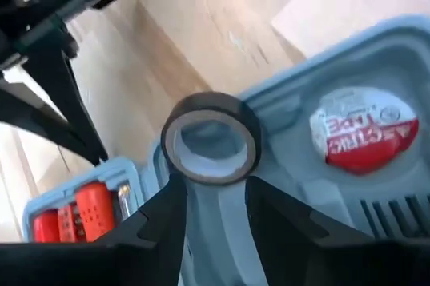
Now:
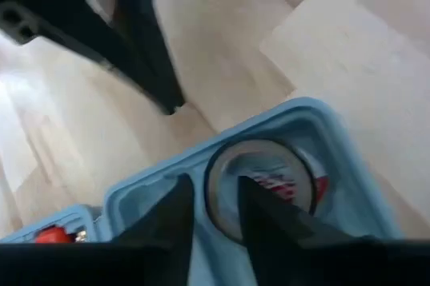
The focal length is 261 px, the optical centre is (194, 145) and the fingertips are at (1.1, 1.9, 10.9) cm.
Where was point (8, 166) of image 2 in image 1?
[31, 159]
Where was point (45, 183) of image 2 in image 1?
[65, 171]
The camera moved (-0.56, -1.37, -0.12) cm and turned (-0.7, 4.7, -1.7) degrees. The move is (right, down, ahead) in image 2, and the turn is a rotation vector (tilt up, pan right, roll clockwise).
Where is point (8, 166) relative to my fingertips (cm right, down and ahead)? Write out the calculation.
In image 1: (31, 159)
Lens distortion: small
With the camera's turn undone = (31, 159) rotated by (0.7, -4.7, 1.7) degrees = (-1, 151)
Shift in y = 151 - 166 = -15 px
Pixels from centre = 151 - 145 = 6 px
Depth = (focal length × move down - pixels from centre × move ahead) / shift = (261 × (-1.37) - 6 × (-0.12)) / (-15) = (-357.57 - (-0.72)) / (-15) = -356.85 / (-15) = 23.8 cm
Right of the camera ≈ -17.3 cm
Down from the camera ≈ 2.0 cm
Offset = (right, down, depth) - fingertips = (-17.3, 2.0, 23.8) - (1.1, 1.9, 10.9) = (-18.4, 0.1, 12.9) cm
Between the fingers? no
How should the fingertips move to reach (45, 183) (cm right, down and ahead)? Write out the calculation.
In image 1: (65, 171)
Lens distortion: small
With the camera's turn undone = (65, 171) rotated by (0.7, -4.7, 1.7) degrees = (37, 165)
Shift in y = 165 - 183 = -18 px
Pixels from centre = 165 - 145 = 20 px
Depth = (focal length × move down - pixels from centre × move ahead) / shift = (261 × (-1.37) - 20 × (-0.12)) / (-18) = (-357.57 - (-2.4)) / (-18) = -355.17 / (-18) = 19.7 cm
Right of the camera ≈ -11.4 cm
Down from the camera ≈ 2.9 cm
Offset = (right, down, depth) - fingertips = (-11.4, 2.9, 19.7) - (1.1, 1.9, 10.9) = (-12.5, 1.0, 8.8) cm
Between the fingers? no
